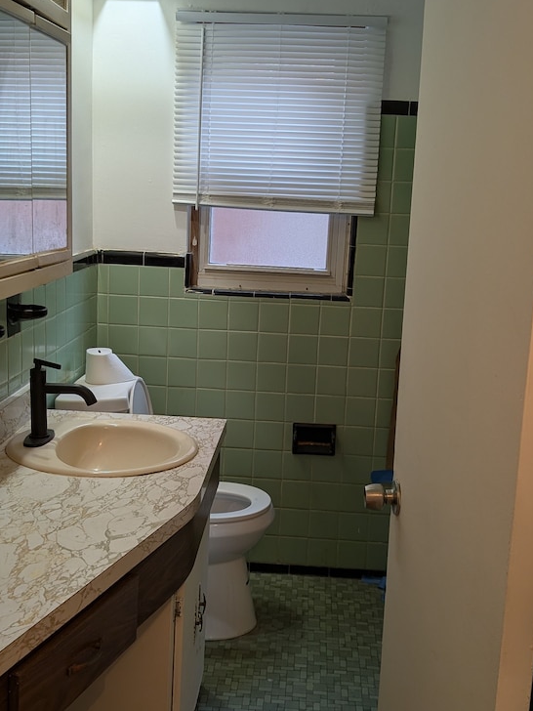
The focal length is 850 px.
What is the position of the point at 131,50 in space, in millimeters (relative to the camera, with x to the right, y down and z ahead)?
(-516, -1164, 3264)

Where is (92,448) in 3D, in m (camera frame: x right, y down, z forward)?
(-0.49, 0.26, 2.39)

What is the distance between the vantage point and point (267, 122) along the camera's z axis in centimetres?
329

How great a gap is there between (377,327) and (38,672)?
228 centimetres

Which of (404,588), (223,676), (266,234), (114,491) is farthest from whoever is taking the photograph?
(266,234)

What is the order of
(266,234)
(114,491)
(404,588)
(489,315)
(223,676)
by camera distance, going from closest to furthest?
1. (489,315)
2. (404,588)
3. (114,491)
4. (223,676)
5. (266,234)

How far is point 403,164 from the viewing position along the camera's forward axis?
3316mm

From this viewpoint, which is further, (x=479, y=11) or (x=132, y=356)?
(x=132, y=356)

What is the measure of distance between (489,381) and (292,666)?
221cm

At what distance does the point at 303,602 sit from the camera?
3397 millimetres

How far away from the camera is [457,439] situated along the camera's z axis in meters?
1.12

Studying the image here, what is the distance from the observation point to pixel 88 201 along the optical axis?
329 cm

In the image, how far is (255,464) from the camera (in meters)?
3.54

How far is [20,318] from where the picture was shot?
91.5 inches

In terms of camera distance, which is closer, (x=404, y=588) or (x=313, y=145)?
(x=404, y=588)

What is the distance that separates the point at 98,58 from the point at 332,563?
2.24 meters

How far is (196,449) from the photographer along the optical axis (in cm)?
225

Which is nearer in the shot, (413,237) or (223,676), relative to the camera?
(413,237)

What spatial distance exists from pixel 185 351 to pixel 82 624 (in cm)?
202

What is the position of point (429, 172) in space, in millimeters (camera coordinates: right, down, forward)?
(259, -292, 1369)

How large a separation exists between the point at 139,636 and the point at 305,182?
1927 millimetres

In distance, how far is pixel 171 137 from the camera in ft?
10.9

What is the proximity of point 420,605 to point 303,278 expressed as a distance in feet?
7.33
